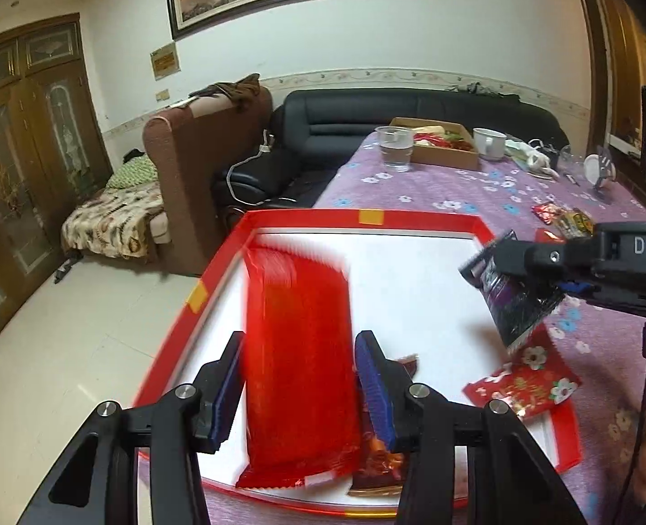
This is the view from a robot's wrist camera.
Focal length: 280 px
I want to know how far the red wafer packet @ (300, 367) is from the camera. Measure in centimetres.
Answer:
Close to 10.1 cm.
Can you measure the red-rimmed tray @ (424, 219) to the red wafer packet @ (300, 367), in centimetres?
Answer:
23.3 cm
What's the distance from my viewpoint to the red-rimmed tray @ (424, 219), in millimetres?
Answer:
283 mm, roughly.
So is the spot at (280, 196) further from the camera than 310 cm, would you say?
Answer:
No.
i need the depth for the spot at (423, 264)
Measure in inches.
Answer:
It's 10.0 in away.
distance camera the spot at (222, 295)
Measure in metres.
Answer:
About 0.225 m from the camera.
